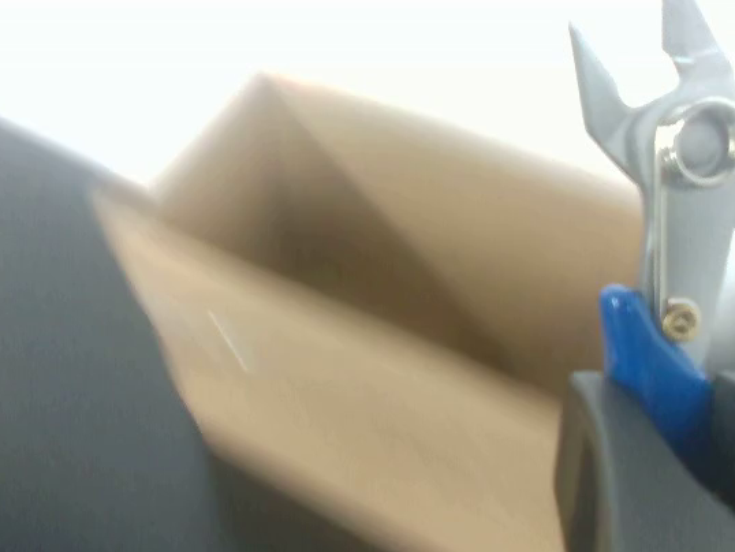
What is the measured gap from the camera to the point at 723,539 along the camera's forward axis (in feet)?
0.24

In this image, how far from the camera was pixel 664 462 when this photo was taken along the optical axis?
92 millimetres

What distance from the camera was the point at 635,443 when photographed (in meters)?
0.10

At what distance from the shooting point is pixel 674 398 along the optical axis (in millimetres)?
107
